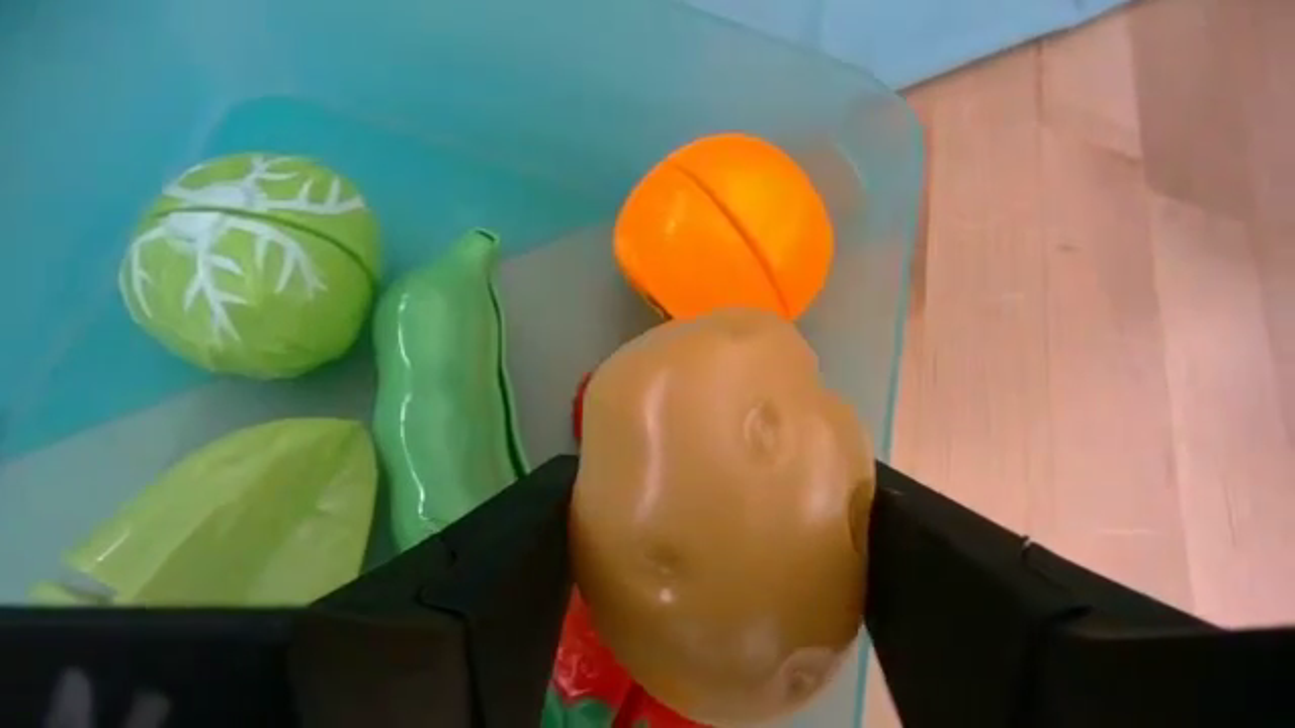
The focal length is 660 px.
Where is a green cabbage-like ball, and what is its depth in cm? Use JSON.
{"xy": [249, 265], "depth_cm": 12.7}
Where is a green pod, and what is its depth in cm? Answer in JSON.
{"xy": [442, 413], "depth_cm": 13.5}
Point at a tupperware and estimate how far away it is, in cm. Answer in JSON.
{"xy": [492, 110], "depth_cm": 20.1}
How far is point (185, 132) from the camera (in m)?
0.175
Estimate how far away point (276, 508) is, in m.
0.117
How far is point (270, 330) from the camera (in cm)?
13.1
